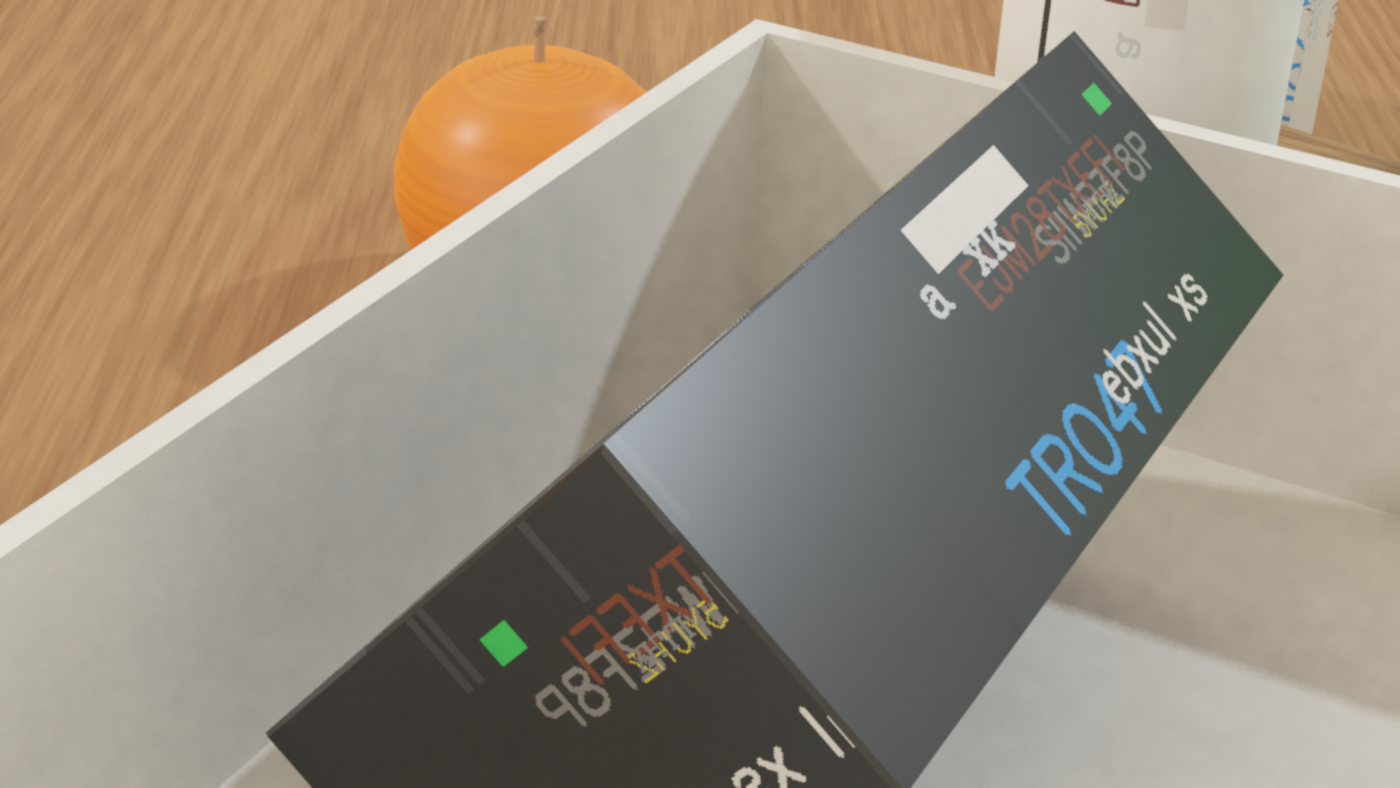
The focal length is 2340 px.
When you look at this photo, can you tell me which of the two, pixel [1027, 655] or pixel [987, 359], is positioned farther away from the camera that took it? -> pixel [1027, 655]
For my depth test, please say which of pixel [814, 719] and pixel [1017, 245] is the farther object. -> pixel [1017, 245]
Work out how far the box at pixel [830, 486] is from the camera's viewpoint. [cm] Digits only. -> 31.8
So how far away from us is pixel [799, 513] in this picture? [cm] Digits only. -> 31.2
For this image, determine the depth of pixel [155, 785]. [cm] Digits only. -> 38.1
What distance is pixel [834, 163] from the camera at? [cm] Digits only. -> 51.9
